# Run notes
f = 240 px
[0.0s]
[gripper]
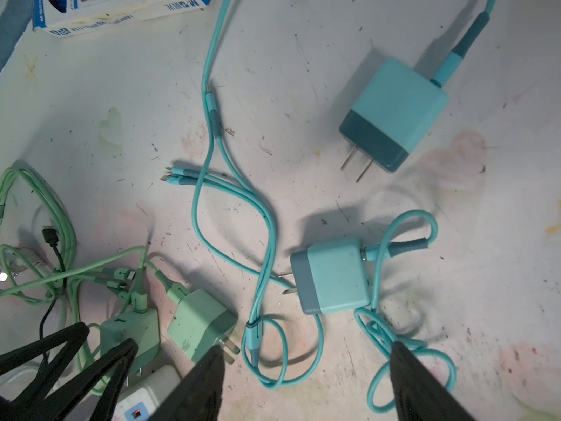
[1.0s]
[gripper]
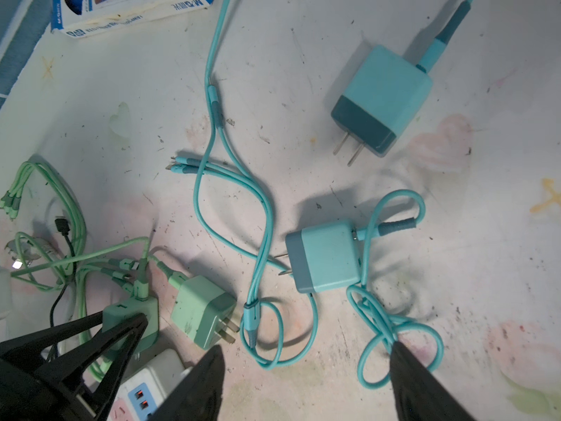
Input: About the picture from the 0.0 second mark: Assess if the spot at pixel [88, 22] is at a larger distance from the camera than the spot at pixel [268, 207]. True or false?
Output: true
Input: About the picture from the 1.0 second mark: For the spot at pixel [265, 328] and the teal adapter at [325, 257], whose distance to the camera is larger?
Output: the spot at pixel [265, 328]
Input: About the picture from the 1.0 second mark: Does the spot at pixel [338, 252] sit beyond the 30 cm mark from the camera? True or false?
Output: false
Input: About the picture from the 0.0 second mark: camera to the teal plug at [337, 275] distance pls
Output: 14.4 cm
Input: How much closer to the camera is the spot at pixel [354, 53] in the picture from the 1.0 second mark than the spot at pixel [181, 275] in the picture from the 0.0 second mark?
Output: 6.9 cm
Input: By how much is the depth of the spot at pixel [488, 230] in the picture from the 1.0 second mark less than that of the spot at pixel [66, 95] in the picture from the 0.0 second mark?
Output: 14.1 cm
